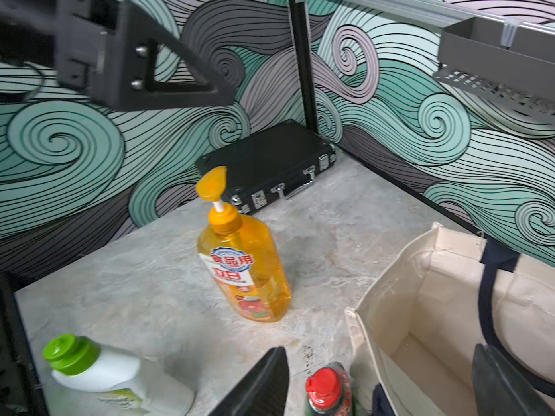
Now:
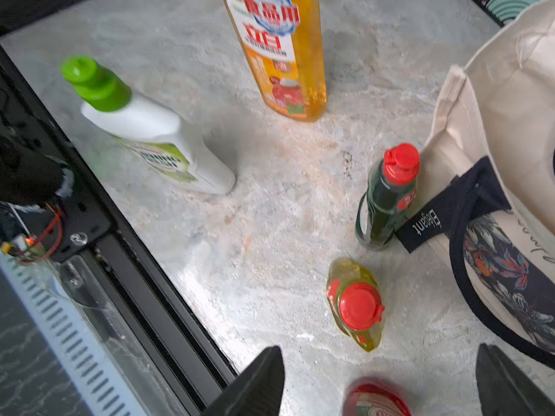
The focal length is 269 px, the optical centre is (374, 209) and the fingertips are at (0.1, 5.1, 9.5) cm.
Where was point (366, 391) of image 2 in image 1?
out of view
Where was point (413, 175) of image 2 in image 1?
[335, 396]
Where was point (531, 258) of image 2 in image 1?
out of view
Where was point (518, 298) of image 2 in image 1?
out of view
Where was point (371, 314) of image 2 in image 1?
out of view
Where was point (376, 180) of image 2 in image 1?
[306, 404]
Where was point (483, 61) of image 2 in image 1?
[390, 279]
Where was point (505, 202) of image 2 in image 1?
out of view
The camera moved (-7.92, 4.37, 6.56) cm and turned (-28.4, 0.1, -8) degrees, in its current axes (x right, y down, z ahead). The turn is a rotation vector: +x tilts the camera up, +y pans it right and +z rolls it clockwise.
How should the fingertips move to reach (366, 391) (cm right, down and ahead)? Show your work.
In image 1: out of view, so can't triangulate
Depth ~ 31.1 cm
Right of the camera ~ -1.0 cm
Down from the camera ~ 19.8 cm
Offset = (right, down, depth) - fingertips = (-1.0, 19.8, 31.1) - (0.1, 5.1, 9.5) = (-1.1, 14.7, 21.6) cm
Would closing now pinch that exact spot? no
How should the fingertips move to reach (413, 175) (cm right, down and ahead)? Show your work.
In image 1: (335, 396)
Lens distortion: small
With the camera's turn undone = (335, 396) rotated by (28.4, -0.1, 8) degrees = (328, 234)
Shift in x = 328 - 413 = -85 px
Pixels from centre = 328 - 374 = -46 px
Depth = (focal length * move right - pixels from centre * move ahead) / shift = (269 * (-7.92) - (-46) * 6.56) / (-85) = (-2130.48 - (-301.76)) / (-85) = -1828.72 / (-85) = 21.5 cm
Right of the camera ~ 3.1 cm
Down from the camera ~ -2.5 cm
Offset = (right, down, depth) - fingertips = (3.1, -2.5, 21.5) - (0.1, 5.1, 9.5) = (3.0, -7.6, 12.0) cm
Would closing now pinch that exact spot? no
